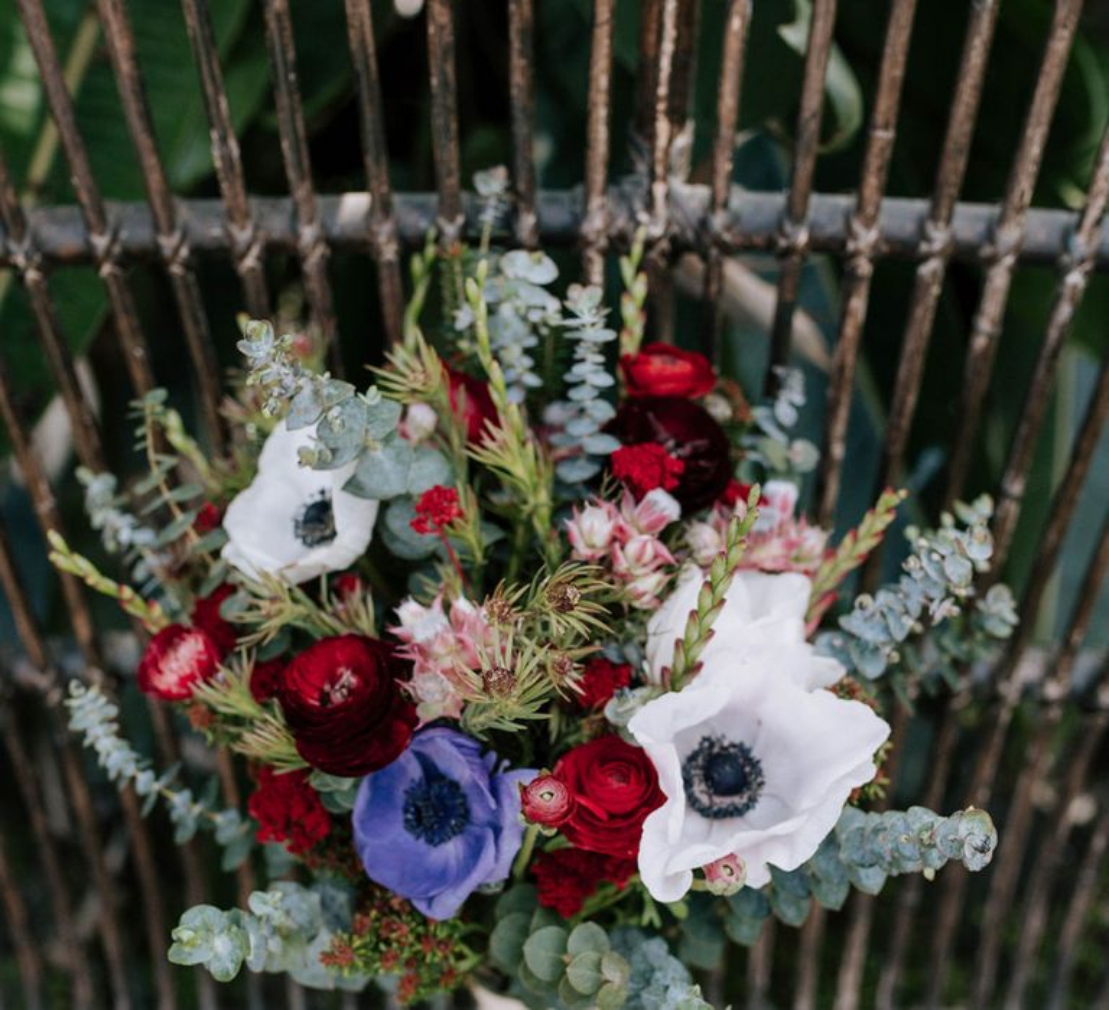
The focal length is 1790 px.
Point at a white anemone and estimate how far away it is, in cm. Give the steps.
Location: (747, 771)
Endpoints: (640, 857), (842, 699)
Apparent size = √((842 - 640)² + (857 - 699)²) = 256 px
Real size ≈ 10.4 cm
Distance = focal length · real size / apparent size = 1790 · 10.4 / 256 = 72.7 cm
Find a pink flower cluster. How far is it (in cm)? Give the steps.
Location: (766, 536)
Endpoints: (686, 533), (826, 536)
Apparent size = √((826 - 686)² + (536 - 533)²) = 140 px
Real size ≈ 6.1 cm
Distance = focal length · real size / apparent size = 1790 · 6.1 / 140 = 78.0 cm
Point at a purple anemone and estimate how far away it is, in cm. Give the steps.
Location: (439, 821)
Endpoints: (400, 895), (480, 745)
Apparent size = √((480 - 400)² + (895 - 745)²) = 170 px
Real size ≈ 7.0 cm
Distance = focal length · real size / apparent size = 1790 · 7.0 / 170 = 73.7 cm
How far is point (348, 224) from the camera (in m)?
0.838
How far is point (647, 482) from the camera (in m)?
0.718
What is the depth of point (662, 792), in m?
0.701
